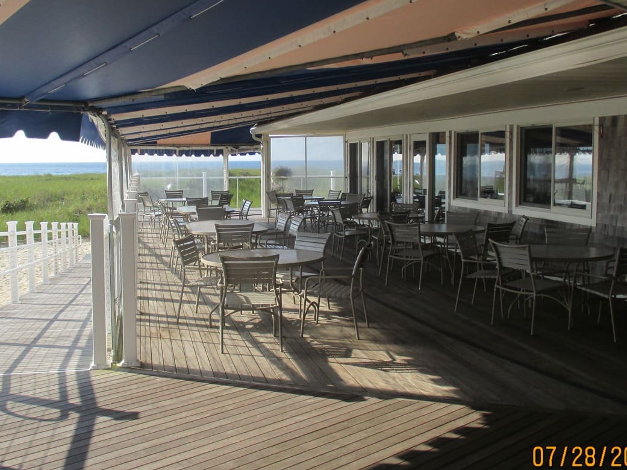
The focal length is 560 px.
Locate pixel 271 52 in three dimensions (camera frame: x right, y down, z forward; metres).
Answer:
(-0.36, -1.52, 4.64)

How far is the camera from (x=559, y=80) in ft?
17.9

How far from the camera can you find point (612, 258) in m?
5.20

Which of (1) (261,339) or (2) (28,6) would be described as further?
(1) (261,339)

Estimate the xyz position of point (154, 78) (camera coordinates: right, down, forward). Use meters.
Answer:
(-1.46, -1.44, 5.05)

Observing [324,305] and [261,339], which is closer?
[261,339]

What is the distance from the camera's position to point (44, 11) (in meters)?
2.65

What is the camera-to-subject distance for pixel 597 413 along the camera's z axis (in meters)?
3.48

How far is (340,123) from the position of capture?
1270 cm

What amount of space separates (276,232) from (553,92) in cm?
398

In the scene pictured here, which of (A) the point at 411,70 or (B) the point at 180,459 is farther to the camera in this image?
(A) the point at 411,70

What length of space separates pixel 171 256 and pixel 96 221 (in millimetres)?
5798

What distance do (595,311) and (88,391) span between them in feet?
16.7

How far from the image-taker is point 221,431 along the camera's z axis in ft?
10.5

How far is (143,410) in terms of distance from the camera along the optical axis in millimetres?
3449

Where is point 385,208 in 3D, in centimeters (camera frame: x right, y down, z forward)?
(182, -67, 1432)

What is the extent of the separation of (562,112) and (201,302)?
5362 mm

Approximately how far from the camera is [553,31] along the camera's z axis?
206 inches

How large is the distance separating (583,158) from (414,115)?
11.0ft

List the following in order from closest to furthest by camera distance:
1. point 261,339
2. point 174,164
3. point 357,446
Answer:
point 357,446 < point 261,339 < point 174,164

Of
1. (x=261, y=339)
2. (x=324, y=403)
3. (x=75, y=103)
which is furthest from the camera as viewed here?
(x=75, y=103)

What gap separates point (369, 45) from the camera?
16.2ft

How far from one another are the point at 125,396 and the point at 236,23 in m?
2.48
